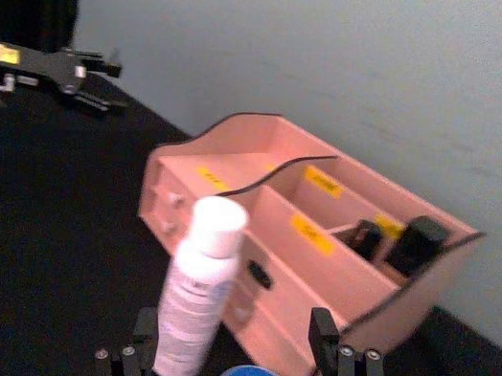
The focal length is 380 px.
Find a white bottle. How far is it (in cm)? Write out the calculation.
Location: (203, 267)
Edges: (166, 278), (227, 299)
Span in pixels = sqrt((227 - 166)^2 + (299 - 278)^2) = 65 px
Actual span ≈ 4.3 cm
Distance from the camera = focal length * actual span / span in pixels = 380 * 4.3 / 65 = 25.1 cm
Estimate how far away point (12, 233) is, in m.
0.379
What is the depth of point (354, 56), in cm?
49.1
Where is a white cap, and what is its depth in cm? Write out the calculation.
Location: (220, 219)
Edges: (191, 222), (243, 232)
Span in pixels = sqrt((243 - 191)^2 + (232 - 222)^2) = 53 px
Actual span ≈ 3.2 cm
Distance from the camera = focal length * actual span / span in pixels = 380 * 3.2 / 53 = 22.9 cm
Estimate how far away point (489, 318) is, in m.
0.437
